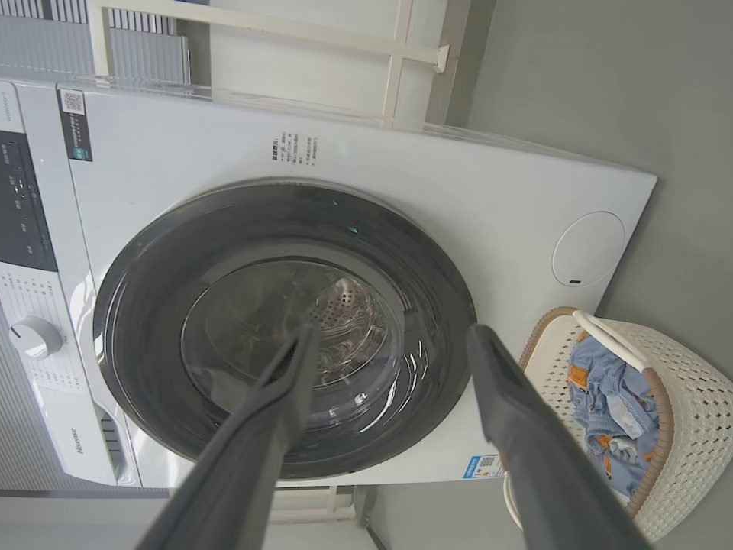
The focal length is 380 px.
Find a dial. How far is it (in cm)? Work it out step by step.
Position in the image: (33, 334)
Endpoints: (24, 319), (47, 357)
Apparent span = sqrt((47 - 24)**2 + (357 - 319)**2) = 44 px
Actual span ~ 5.3 cm
Distance = focal length * actual span / apparent span = 380 * 5.3 / 44 = 45.8 cm
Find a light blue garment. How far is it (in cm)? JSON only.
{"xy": [617, 417], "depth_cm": 42.9}
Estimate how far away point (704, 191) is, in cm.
42.7
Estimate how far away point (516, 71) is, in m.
0.865
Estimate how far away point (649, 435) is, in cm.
40.3
